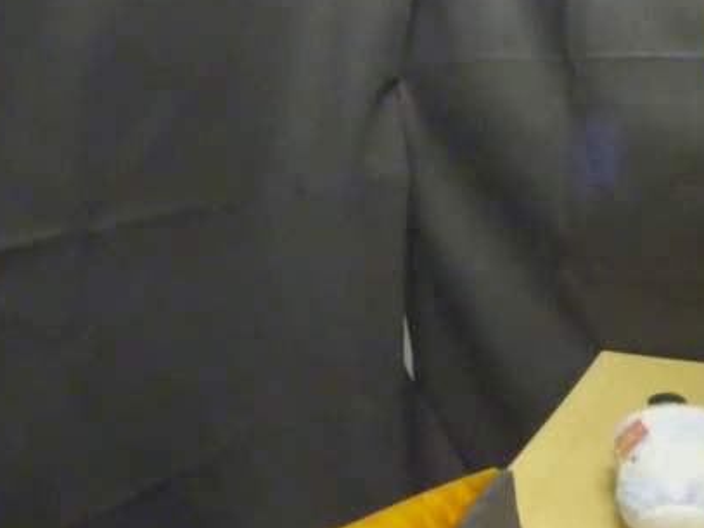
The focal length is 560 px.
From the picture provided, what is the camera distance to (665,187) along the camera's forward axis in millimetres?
760

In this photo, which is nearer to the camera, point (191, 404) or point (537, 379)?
point (191, 404)

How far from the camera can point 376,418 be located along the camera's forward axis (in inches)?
39.36

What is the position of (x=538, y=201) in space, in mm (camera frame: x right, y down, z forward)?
(323, -123, 913)

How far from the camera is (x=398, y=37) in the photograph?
95.3 cm

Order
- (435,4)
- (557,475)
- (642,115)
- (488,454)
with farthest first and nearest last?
(488,454), (435,4), (642,115), (557,475)

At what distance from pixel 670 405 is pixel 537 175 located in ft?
1.76

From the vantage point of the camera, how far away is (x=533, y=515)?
0.54 meters

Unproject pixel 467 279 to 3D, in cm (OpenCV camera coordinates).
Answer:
(21.7, 3.3, 102.2)

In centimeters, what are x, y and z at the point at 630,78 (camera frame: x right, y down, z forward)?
(42.6, -34.0, 75.1)

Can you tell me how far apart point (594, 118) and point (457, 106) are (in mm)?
259

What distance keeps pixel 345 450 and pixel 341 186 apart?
517 millimetres

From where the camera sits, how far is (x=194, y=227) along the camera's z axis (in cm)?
79.1

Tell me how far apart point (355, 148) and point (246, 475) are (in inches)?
25.24

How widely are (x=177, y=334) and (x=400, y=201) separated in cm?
47.9

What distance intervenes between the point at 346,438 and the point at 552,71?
2.666ft

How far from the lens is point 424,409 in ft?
3.79

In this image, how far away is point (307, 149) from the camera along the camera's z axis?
88.4 cm

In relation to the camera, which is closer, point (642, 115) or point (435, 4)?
point (642, 115)

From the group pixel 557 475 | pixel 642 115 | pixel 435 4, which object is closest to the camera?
pixel 557 475

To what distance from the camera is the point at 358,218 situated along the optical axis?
0.95m

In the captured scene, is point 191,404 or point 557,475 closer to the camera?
point 557,475

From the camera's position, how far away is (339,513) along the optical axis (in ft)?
3.17
